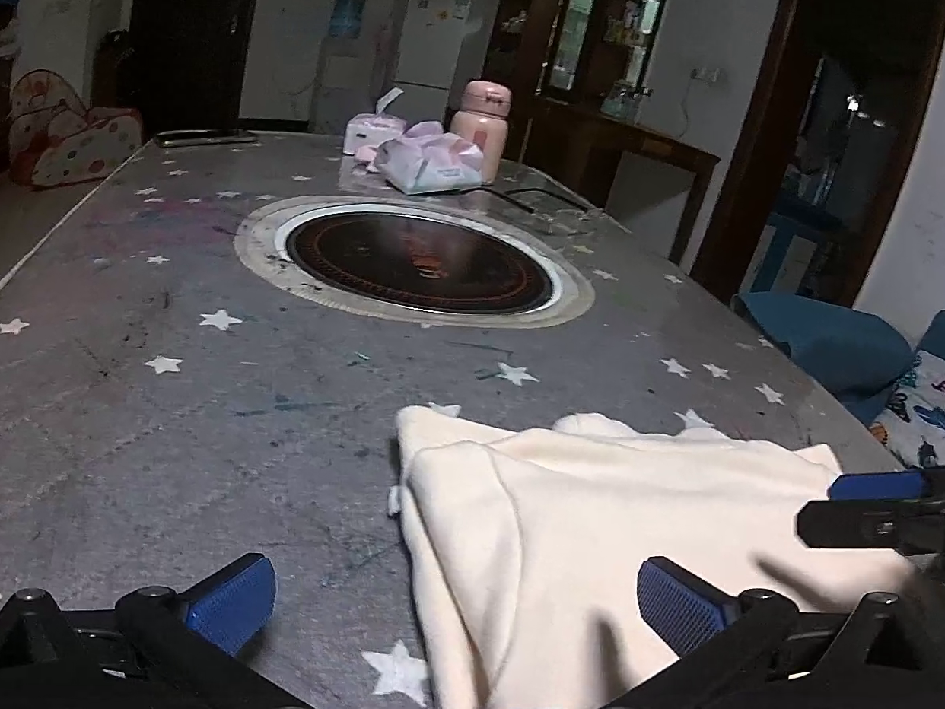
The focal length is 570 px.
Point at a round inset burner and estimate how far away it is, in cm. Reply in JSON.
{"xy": [408, 259], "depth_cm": 47.5}
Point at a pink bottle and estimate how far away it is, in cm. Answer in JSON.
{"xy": [481, 122], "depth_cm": 70.9}
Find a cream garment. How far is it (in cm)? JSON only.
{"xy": [531, 531], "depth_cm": 19.3}
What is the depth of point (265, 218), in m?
0.489
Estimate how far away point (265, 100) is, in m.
3.900
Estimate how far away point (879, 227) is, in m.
1.512
